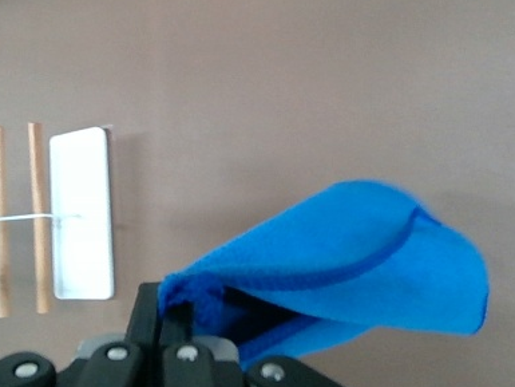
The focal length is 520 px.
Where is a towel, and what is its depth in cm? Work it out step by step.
Pixel: (355, 259)
Opposite edges: (309, 198), (331, 346)
Size in the image = sqrt((331 - 309)**2 + (346 - 198)**2) = 150 px
Actual size ~ 5.0 cm
Distance = focal length * actual size / size in the image = 520 * 5.0 / 150 = 17.3 cm
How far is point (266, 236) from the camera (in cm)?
16.9
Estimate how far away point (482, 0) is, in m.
0.514
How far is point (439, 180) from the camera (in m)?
0.516
